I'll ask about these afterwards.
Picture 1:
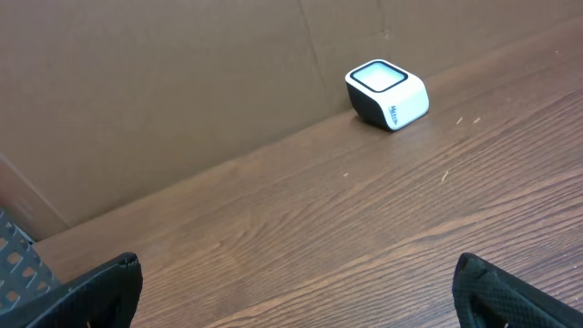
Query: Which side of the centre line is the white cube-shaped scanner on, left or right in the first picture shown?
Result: right
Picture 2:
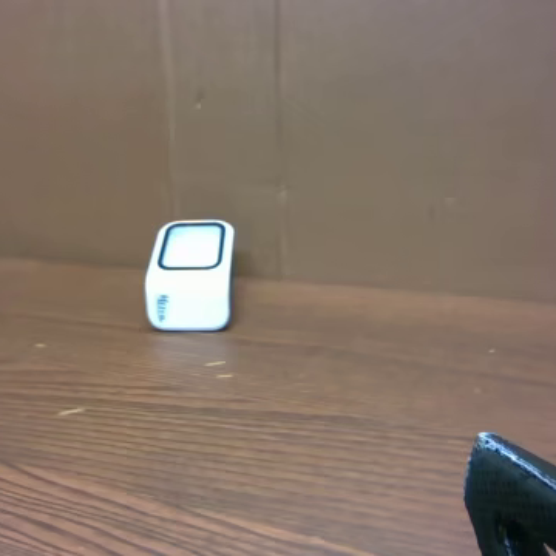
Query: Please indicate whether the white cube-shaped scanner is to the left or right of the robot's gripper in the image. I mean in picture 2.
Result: left
